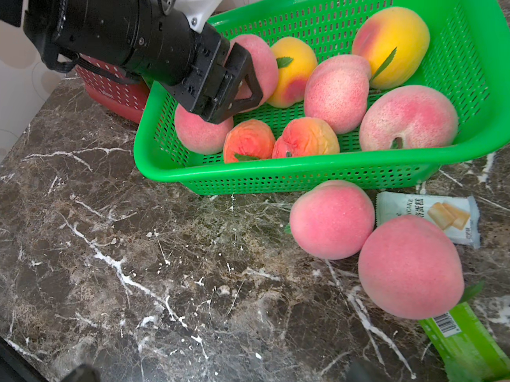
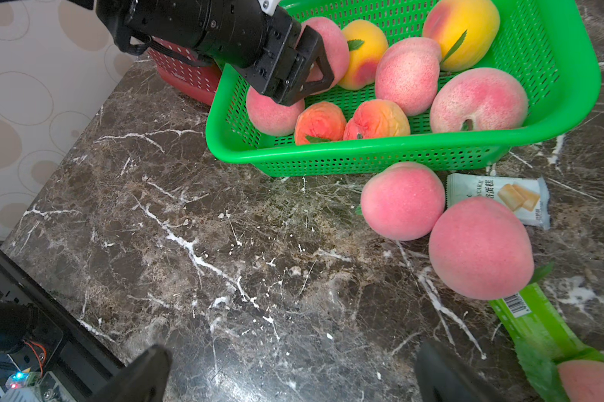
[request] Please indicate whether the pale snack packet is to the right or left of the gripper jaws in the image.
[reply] right
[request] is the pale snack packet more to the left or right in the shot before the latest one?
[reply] right
